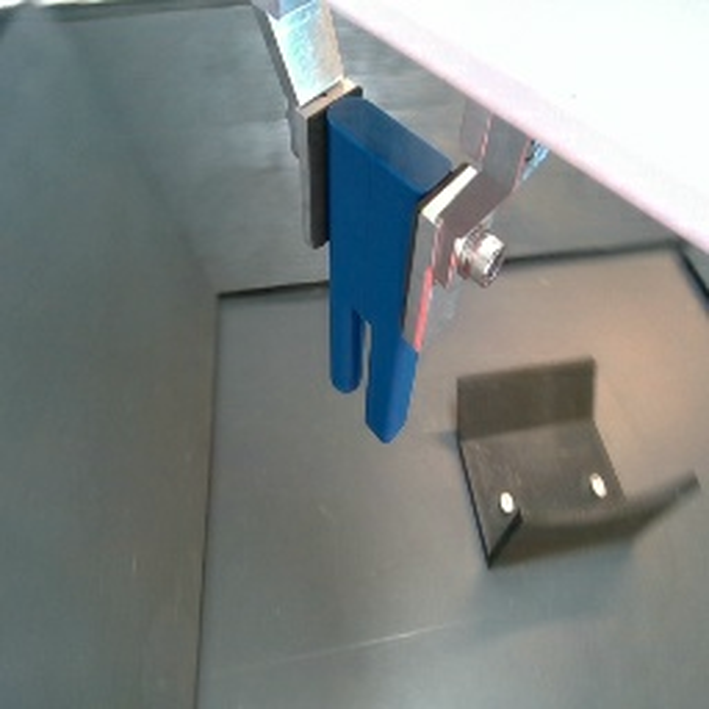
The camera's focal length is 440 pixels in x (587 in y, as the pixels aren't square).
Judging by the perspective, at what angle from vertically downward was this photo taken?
About 37 deg.
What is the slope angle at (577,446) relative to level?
About 1 deg.
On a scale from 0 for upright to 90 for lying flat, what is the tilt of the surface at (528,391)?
About 40 deg.
